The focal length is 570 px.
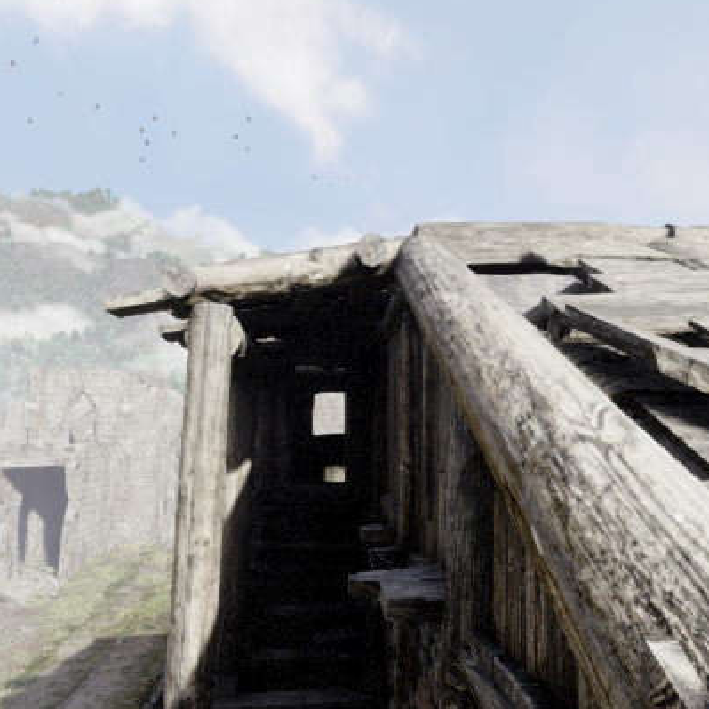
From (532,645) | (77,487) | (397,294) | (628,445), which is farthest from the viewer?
(77,487)

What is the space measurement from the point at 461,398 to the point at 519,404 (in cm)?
78

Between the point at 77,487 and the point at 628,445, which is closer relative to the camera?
the point at 628,445

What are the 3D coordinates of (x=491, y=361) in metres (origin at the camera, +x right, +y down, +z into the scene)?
(0.67, 0.04, 2.72)

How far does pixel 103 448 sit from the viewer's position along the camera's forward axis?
3385 cm

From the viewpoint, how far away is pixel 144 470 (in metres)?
35.1

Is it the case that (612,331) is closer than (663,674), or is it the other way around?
(663,674)

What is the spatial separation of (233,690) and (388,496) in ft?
10.3

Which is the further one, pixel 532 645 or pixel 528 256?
pixel 528 256

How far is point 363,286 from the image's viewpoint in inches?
237

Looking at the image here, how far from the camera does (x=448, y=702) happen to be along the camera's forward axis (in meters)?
2.83

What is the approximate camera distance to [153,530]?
114ft

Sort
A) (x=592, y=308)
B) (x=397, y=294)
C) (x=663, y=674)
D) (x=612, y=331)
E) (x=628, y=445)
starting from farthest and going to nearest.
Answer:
(x=397, y=294), (x=592, y=308), (x=612, y=331), (x=628, y=445), (x=663, y=674)

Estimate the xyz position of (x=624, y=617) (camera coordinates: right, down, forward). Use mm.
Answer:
(638, 621, 1251)

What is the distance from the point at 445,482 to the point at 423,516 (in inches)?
36.1

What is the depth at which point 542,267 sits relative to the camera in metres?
5.83

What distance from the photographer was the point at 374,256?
563 cm

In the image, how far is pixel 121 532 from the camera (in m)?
34.1

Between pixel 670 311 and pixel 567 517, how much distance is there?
2667 mm

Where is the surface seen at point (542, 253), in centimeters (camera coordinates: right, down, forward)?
(182, -95, 543)

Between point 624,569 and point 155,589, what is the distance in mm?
29547

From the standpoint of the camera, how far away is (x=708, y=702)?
38.2 inches

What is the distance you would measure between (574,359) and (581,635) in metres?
1.53
